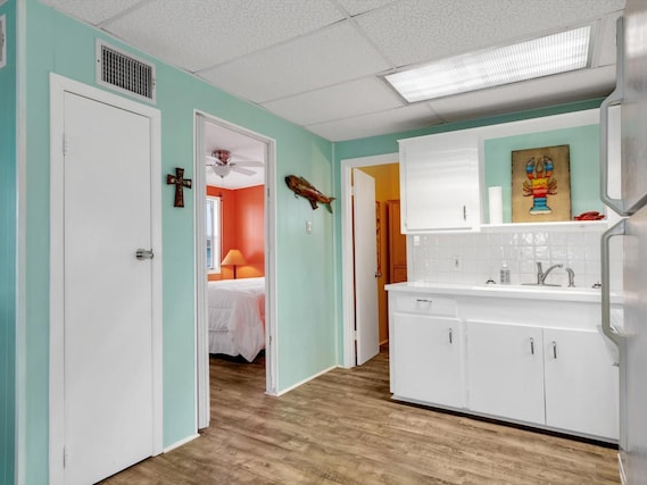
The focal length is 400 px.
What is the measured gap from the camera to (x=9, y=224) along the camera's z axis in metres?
1.82

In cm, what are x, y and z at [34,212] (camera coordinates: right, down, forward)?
(-131, -13, 181)

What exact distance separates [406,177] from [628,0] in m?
2.58

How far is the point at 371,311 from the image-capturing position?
4480 millimetres

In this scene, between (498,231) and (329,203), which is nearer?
(498,231)

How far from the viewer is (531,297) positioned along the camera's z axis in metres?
2.65

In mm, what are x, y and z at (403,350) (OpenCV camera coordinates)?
(617, 838, 3133)

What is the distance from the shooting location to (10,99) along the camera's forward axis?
182 centimetres

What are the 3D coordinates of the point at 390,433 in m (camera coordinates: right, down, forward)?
(0.44, 1.24, 2.63)

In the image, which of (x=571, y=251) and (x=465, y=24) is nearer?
(x=465, y=24)

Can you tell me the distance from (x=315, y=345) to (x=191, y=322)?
1.57 m

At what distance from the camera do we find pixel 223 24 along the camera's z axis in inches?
80.4

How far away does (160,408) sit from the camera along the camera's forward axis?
7.70 feet

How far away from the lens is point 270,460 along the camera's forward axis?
2293 mm

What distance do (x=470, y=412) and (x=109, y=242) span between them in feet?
8.53

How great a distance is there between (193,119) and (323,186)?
1.71 meters

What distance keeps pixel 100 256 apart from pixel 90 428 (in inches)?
33.8

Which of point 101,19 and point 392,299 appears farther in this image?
point 392,299

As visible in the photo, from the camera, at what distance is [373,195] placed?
4.72 meters

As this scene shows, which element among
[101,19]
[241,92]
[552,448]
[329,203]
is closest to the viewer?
[101,19]

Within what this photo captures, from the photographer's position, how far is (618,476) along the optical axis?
2093 millimetres

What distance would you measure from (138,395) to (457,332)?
212cm

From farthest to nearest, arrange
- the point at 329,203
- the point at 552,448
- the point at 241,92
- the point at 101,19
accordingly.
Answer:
the point at 329,203 > the point at 241,92 > the point at 552,448 > the point at 101,19
